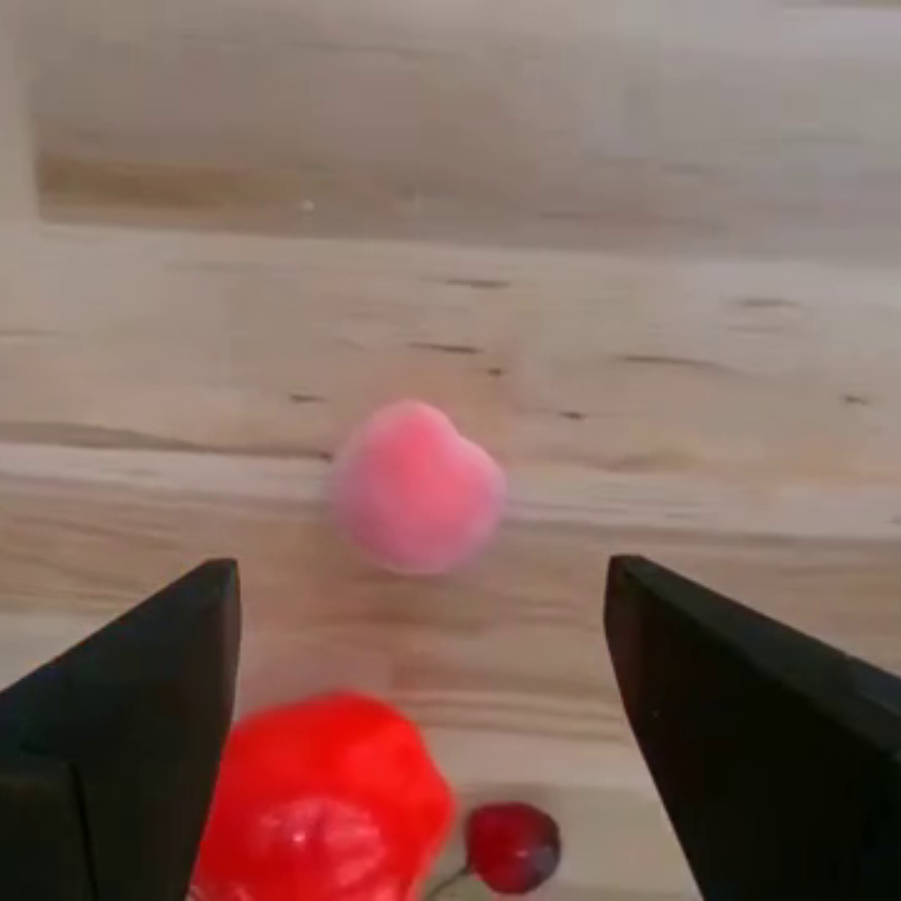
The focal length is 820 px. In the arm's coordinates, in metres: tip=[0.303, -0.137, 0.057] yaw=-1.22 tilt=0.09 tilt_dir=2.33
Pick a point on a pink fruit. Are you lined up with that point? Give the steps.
Pink fruit: pixel (421, 484)
Going straight down, the gripper lands at: (432, 453)
Error right in the picture ~ -0.002 m
Error up in the picture ~ -0.005 m
Picture right, in the arm's axes = (cos(yaw), sin(yaw)) = (cos(-1.22), sin(-1.22)) = (0.344, -0.939)
Picture up, in the arm's axes = (-sin(yaw), cos(yaw)) = (0.939, 0.344)
Move = error right * picture right + error up * picture up = -0.002 * (0.344, -0.939) + (-0.005) * (0.939, 0.344) = (-0.005, 0.000) m
New position = tip + move = (0.303, -0.137) + (-0.005, 0.000) = (0.298, -0.137) m
Distance to move = sqrt((-0.005)**2 + 0.000**2) = 0.005 m
Lined up (within 0.02 m)? 0.005 < 0.02, so yes
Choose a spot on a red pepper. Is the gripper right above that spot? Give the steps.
Red pepper: pixel (331, 799)
Going straight down, the gripper lands at: (432, 453)
Error right in the picture ~ -0.017 m
Error up in the picture ~ -0.064 m
Picture right, in the arm's axes = (cos(yaw), sin(yaw)) = (cos(-1.22), sin(-1.22)) = (0.344, -0.939)
Picture up, in the arm's axes = (-sin(yaw), cos(yaw)) = (0.939, 0.344)
Move = error right * picture right + error up * picture up = -0.017 * (0.344, -0.939) + (-0.064) * (0.939, 0.344) = (-0.066, -0.006) m
New position = tip + move = (0.303, -0.137) + (-0.066, -0.006) = (0.237, -0.143) m
Distance to move = sqrt((-0.066)**2 + (-0.006)**2) = 0.066 m
Lined up (within 0.02 m)? 0.066 >= 0.02, so no
